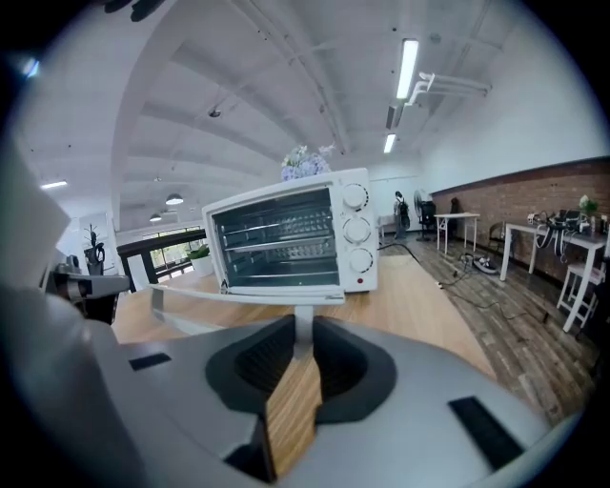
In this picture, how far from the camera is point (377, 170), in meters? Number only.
4.852
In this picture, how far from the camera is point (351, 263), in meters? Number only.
0.278
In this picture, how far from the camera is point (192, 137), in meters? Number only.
2.662
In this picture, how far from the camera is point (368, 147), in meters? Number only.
4.734
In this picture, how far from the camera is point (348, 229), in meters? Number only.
0.266
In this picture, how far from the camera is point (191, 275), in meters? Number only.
0.689
